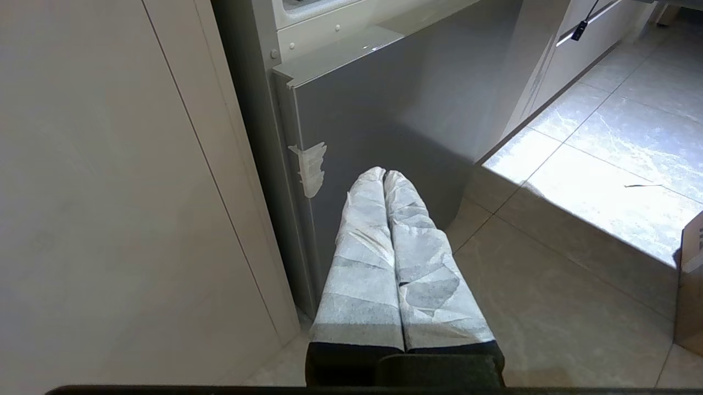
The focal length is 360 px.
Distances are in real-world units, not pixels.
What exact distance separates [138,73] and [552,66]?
148.1 cm

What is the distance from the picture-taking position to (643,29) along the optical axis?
2198 millimetres

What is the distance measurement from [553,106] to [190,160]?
1.764 m

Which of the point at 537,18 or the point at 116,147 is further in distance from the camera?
the point at 537,18

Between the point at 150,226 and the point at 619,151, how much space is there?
68.86 inches

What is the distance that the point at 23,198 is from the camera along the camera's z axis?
33.1 cm

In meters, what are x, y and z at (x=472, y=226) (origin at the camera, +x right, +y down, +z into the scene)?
(0.428, 0.090, 1.236)

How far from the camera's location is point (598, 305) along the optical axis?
1038 millimetres

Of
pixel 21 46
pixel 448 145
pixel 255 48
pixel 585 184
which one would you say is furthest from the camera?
pixel 585 184

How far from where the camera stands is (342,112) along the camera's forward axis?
1.591ft

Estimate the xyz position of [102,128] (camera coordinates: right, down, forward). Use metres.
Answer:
(-0.237, -0.070, 0.344)

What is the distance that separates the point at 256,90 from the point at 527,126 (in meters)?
1.479

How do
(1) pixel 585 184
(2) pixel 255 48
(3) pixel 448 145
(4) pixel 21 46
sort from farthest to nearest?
(1) pixel 585 184 > (3) pixel 448 145 > (2) pixel 255 48 > (4) pixel 21 46

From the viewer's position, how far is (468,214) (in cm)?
126.9

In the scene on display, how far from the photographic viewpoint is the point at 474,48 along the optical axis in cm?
65.5

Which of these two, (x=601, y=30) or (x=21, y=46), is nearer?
(x=21, y=46)

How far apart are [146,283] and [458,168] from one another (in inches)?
30.41

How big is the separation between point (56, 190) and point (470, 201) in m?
1.213

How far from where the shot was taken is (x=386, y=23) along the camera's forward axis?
0.523m

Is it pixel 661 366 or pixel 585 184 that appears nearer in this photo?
pixel 661 366

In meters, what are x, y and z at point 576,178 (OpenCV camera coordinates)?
(0.889, -0.086, 1.381)

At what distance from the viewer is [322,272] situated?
28.27 inches

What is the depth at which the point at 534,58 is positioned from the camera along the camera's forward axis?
1.178 meters
